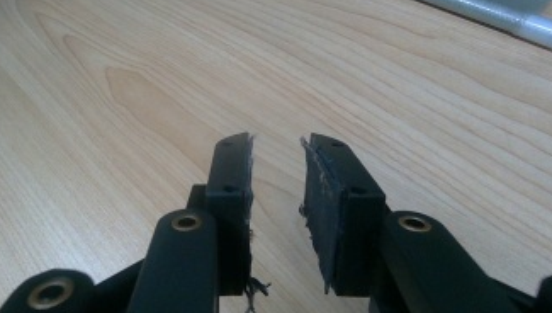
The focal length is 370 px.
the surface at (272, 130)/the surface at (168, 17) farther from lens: The surface at (168, 17).
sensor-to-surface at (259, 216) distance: 162 millimetres.
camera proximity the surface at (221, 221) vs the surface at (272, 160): The surface at (221, 221).
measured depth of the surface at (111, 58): 234 millimetres.
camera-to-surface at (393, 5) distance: 228 millimetres.
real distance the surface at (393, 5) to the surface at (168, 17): 147 millimetres.
